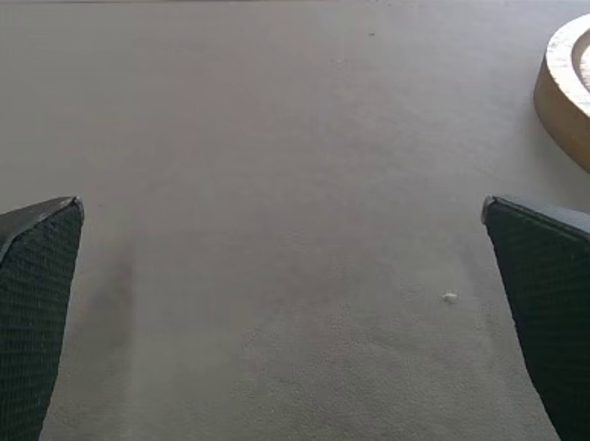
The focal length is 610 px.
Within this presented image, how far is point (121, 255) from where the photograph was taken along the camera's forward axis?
0.136 m

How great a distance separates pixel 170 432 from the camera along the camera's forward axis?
0.342 feet

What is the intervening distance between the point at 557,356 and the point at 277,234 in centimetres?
7.2

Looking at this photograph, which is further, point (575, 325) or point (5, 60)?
point (5, 60)

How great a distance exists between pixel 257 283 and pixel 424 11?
166 mm

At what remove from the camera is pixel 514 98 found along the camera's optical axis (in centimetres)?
19.8

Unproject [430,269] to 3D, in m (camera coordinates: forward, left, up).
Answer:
(0.137, -0.029, -0.011)

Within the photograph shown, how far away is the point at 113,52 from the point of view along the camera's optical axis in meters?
0.213

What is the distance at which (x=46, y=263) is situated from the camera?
83 mm

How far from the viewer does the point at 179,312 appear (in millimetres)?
124

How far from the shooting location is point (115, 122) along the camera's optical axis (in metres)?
0.177

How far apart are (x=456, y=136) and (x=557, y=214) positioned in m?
0.094

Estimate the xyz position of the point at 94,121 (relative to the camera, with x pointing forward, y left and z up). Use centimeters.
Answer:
(17.7, 6.1, 3.0)

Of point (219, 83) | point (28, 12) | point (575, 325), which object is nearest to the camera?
point (575, 325)

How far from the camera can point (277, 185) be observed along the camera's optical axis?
0.157 metres

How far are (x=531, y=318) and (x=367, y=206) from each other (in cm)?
6.5

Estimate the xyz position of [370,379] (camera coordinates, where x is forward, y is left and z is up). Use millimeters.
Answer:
(115, -14, -29)

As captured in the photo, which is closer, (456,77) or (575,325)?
(575,325)

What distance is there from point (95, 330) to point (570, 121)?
0.450ft

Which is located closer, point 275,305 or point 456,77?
point 275,305

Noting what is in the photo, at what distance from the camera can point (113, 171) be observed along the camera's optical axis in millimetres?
158

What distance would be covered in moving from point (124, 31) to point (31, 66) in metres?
0.042

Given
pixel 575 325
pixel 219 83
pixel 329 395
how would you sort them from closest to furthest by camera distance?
pixel 575 325
pixel 329 395
pixel 219 83
